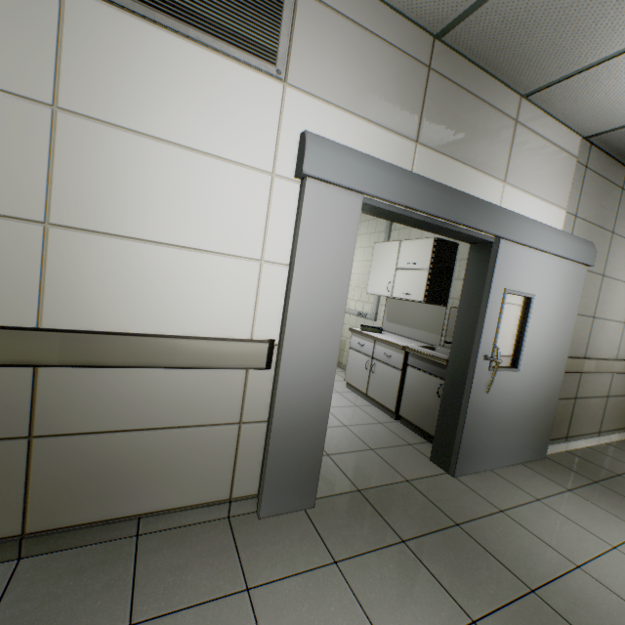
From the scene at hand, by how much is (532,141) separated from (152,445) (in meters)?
3.73

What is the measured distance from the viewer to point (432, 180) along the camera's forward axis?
7.21 ft

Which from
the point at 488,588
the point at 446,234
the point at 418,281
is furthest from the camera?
the point at 418,281

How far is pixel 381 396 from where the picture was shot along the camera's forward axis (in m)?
4.12

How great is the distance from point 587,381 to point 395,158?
3.73 meters

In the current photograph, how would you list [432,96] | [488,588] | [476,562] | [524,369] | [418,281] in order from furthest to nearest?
1. [418,281]
2. [524,369]
3. [432,96]
4. [476,562]
5. [488,588]

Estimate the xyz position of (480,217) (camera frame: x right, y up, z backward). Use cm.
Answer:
(129, 73, -240)

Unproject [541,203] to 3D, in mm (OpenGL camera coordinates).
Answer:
(2133, 1014, -2910)

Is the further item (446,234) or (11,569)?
(446,234)

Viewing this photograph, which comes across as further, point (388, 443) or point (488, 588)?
point (388, 443)

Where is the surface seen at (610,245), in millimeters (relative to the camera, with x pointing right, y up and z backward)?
(3407, 764, -3568)

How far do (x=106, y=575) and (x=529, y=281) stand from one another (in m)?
3.62

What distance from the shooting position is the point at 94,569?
1.52 m

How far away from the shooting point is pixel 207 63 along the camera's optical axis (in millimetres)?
1580

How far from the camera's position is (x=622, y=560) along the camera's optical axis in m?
2.09

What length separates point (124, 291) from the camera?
61.6 inches

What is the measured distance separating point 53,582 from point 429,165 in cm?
319

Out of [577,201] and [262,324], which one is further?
[577,201]

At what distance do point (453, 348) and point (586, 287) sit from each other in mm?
1907

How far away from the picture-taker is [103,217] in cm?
148

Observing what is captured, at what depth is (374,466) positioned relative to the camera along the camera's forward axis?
2.79 m

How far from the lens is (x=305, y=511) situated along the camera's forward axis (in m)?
2.11

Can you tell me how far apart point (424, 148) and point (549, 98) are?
1294 mm
